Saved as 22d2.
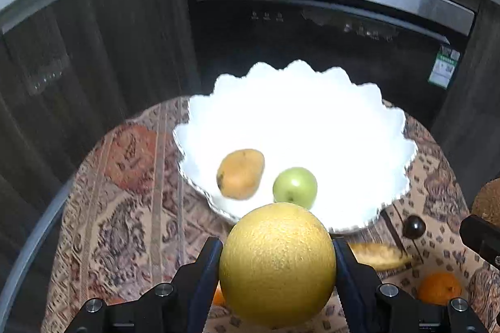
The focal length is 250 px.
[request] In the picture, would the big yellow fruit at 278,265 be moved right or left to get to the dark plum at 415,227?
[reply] right
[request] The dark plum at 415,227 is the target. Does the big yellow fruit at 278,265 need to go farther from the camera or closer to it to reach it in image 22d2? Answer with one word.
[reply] farther
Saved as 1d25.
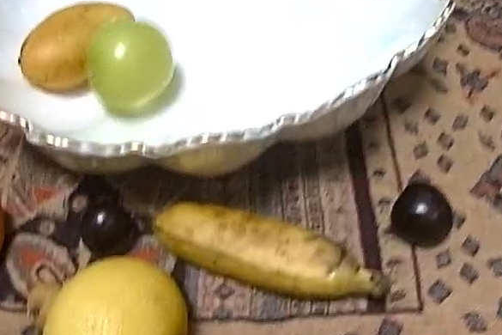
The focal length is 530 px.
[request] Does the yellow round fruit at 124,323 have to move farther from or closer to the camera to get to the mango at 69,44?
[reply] farther
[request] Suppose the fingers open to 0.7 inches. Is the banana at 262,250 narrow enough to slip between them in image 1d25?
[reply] no
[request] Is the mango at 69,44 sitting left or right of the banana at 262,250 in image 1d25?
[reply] left
